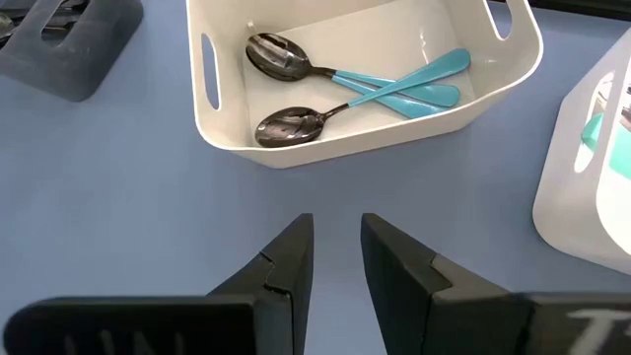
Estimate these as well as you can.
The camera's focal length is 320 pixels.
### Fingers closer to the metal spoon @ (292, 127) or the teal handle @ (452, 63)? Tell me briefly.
closer: the metal spoon

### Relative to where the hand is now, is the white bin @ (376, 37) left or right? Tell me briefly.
Confirmed: right.

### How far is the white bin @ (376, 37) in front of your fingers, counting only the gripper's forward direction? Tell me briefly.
19.7 cm in the pointing direction.

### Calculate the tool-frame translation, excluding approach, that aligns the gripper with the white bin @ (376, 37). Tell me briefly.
Go 4.0 cm to the right and 7.0 cm up.

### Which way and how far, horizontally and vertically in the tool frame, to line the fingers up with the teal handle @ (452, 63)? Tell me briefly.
Shift 9.4 cm to the right and 5.1 cm up.

